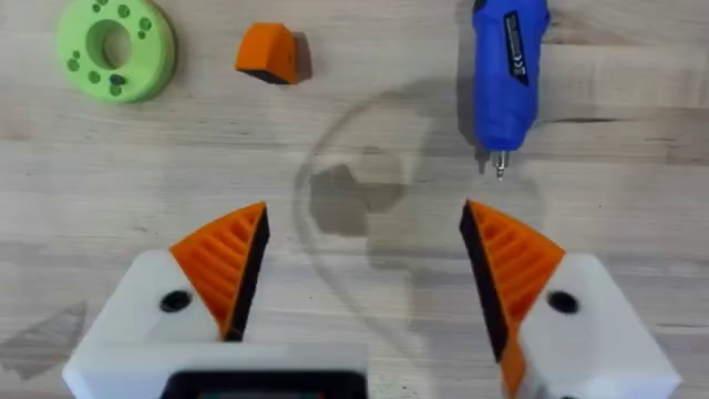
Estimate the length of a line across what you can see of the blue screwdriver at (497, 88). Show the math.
Actual size ≈ 4.4 cm
Opposite edges: (474, 88), (537, 88)
Apparent size = 537 − 474 = 63 px
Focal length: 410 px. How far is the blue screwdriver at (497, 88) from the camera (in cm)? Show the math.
Depth = focal length × actual size / apparent size = 410 × 4.4 / 63 = 28.6 cm
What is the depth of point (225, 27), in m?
0.332
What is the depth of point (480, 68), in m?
0.292
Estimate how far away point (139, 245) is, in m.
0.365
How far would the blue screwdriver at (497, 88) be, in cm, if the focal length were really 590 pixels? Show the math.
Depth = focal length × actual size / apparent size = 590 × 4.4 / 63 = 41.2 cm
